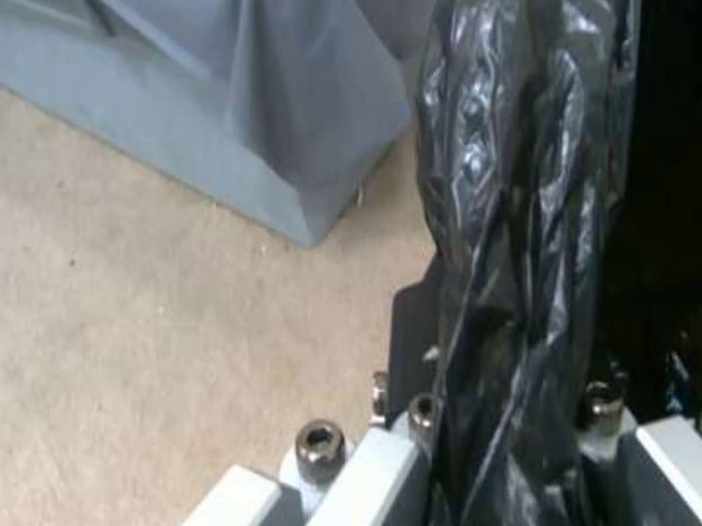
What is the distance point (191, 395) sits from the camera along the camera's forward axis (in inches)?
22.72

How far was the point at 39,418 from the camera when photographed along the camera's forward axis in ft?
1.981

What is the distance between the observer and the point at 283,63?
468mm

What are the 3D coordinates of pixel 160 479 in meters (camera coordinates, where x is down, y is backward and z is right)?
(0.151, -0.535, -0.173)

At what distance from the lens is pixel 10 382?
637 mm

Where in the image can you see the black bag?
(515, 301)

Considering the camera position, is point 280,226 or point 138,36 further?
point 280,226

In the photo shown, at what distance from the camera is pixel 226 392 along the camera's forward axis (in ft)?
1.874

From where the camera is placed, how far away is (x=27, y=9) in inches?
29.02

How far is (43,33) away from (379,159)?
0.445 meters

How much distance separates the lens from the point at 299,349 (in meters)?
0.581

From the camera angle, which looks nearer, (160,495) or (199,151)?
(160,495)

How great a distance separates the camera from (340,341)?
57.7cm

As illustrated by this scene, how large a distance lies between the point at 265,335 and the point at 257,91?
0.686ft

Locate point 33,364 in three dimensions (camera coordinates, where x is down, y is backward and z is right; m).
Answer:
(0.083, -0.645, -0.343)

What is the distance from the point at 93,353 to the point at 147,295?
2.81 inches

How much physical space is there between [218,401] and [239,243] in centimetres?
16.6
